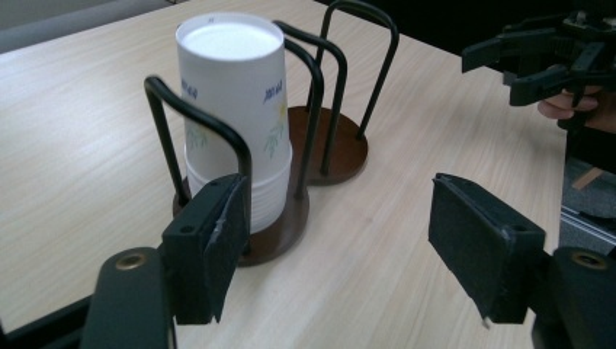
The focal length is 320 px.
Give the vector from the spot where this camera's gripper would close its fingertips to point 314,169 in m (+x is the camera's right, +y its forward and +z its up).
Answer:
(-0.004, 0.173, 0.012)

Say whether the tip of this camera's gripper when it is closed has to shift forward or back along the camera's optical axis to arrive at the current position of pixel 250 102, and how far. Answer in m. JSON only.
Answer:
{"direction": "forward", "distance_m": 0.047}

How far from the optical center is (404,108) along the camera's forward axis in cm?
39.2

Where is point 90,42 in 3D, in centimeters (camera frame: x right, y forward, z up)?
(-28.0, 40.2, 17.0)

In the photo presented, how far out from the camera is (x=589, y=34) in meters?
0.266

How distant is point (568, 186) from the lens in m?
1.285

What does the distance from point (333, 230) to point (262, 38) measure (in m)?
0.157

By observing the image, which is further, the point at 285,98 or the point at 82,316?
the point at 285,98

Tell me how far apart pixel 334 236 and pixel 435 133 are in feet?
0.634

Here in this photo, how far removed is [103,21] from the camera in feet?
4.536

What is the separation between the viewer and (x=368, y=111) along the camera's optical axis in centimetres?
29.7

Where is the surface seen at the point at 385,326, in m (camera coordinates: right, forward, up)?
(0.053, 0.213, -0.103)

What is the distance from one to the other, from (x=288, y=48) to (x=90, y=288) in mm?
201

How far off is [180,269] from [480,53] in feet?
1.132

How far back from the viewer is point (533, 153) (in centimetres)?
36.2

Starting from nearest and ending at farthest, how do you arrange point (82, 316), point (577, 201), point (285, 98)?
1. point (82, 316)
2. point (285, 98)
3. point (577, 201)

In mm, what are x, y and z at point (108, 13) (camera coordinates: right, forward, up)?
(-885, 1381, 711)

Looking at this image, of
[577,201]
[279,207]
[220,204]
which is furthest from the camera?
[577,201]

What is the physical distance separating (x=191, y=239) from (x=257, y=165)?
12.4 centimetres

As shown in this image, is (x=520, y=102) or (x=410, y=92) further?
(x=410, y=92)

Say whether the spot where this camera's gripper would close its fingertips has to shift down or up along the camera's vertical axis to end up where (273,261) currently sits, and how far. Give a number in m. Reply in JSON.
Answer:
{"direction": "down", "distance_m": 0.057}

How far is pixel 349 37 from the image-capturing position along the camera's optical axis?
1.667 ft

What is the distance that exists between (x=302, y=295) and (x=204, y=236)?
0.550 ft

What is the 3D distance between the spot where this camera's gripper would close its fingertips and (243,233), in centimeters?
3.6

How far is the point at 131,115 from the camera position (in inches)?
12.63

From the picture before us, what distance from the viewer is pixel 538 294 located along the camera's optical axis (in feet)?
0.214

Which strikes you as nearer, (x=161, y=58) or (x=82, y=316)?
(x=82, y=316)
